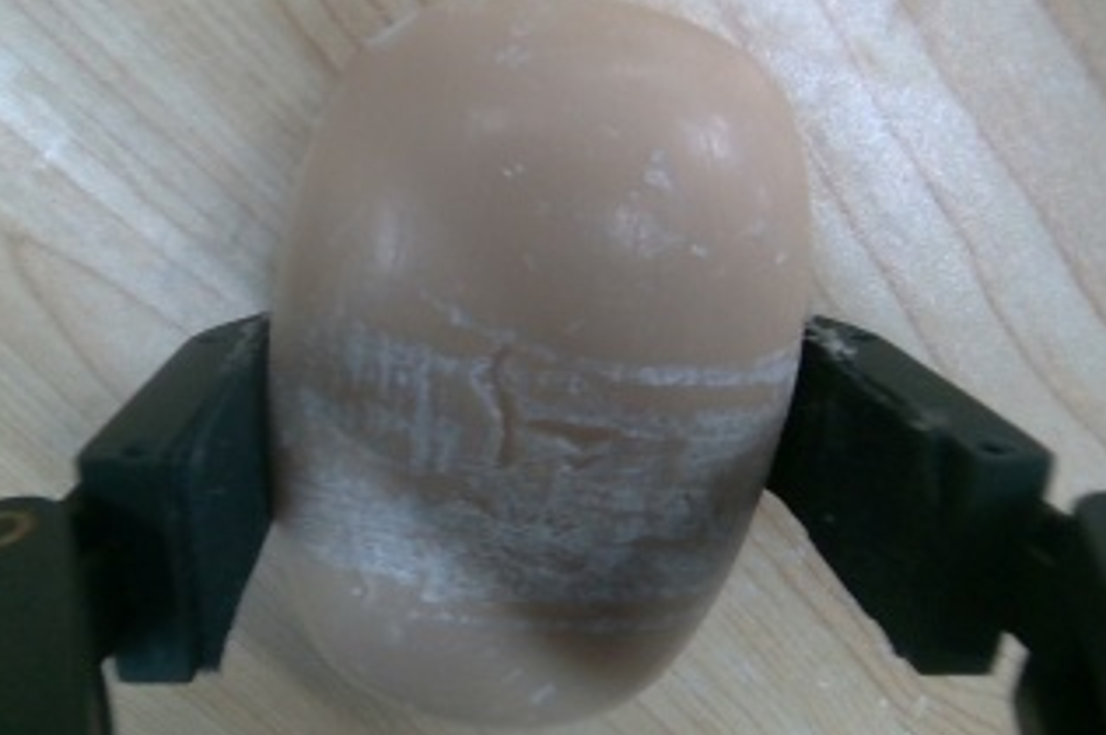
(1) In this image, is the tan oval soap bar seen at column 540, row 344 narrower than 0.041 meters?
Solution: No
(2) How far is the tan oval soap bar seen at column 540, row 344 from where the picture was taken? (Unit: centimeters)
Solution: 7 centimeters
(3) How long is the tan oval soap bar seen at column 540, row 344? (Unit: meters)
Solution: 0.08 meters
